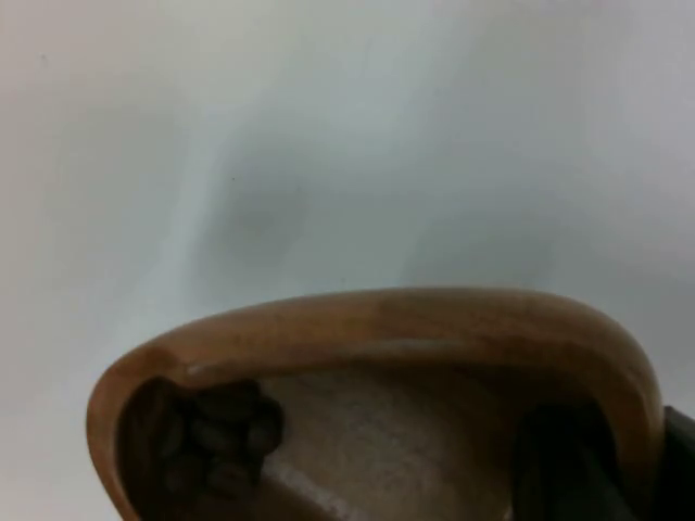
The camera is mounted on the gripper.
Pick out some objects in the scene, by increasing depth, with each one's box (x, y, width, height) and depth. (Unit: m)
1. dark coffee bean: [155, 410, 30, 49], 0.135 m
2. dark coffee bean: [163, 454, 42, 40], 0.136 m
3. dark coffee bean: [191, 419, 52, 37], 0.138 m
4. dark coffee bean: [195, 381, 66, 42], 0.138 m
5. dark coffee bean: [206, 460, 47, 39], 0.140 m
6. dark coffee bean: [245, 398, 38, 59], 0.140 m

